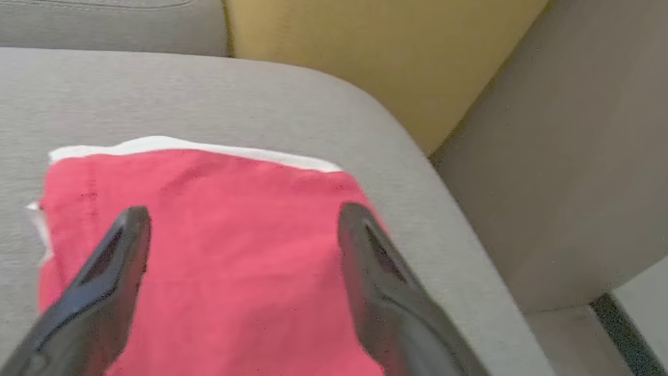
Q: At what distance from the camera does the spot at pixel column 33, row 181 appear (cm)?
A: 22.0 cm.
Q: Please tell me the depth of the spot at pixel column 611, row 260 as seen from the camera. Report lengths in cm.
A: 66.2 cm.
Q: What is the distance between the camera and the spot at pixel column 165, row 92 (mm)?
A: 317 mm.
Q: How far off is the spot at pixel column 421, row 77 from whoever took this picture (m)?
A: 0.545 m.
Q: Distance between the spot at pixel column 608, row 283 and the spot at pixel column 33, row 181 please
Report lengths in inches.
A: 30.4 in.
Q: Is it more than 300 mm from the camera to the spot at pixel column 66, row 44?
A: Yes.
